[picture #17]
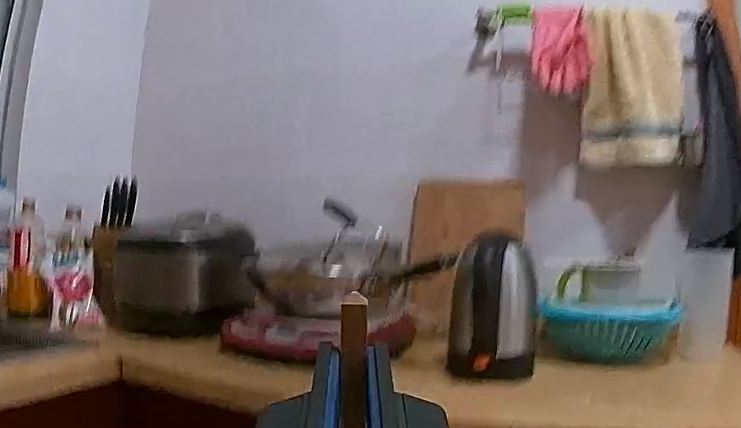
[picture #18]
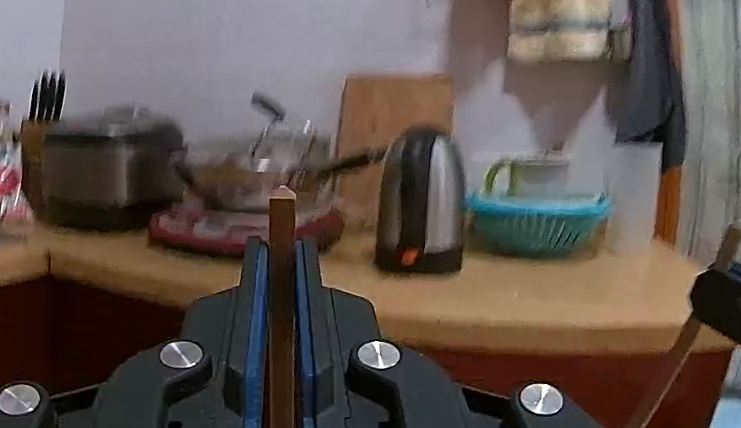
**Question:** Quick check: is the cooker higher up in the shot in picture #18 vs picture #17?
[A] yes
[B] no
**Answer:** [A]

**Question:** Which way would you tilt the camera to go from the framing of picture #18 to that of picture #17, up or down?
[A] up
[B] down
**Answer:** [A]

